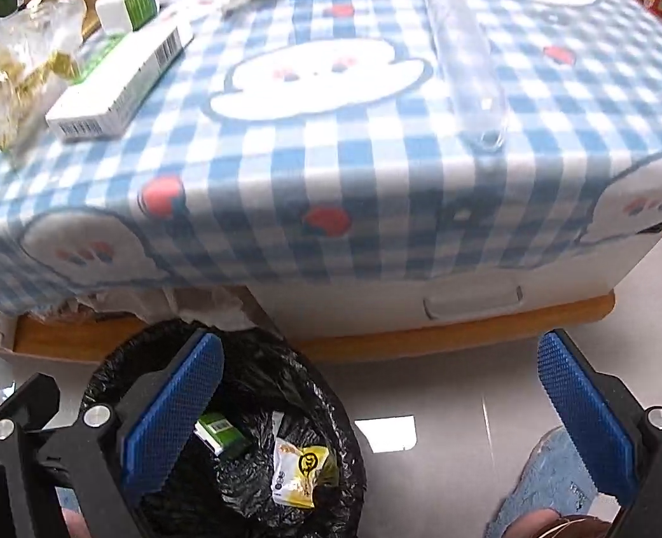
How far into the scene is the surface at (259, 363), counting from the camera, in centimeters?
38.4cm
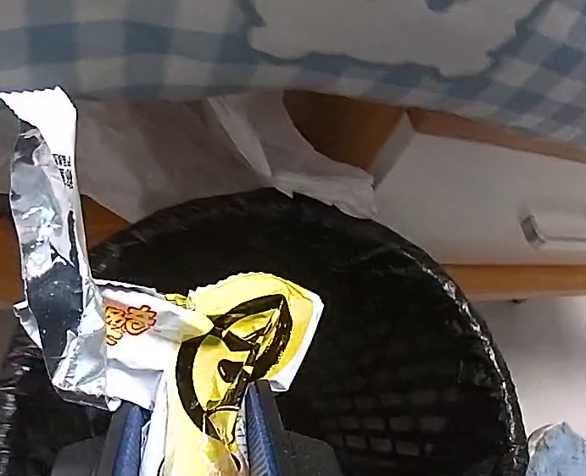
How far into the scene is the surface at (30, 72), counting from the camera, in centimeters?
14.4cm
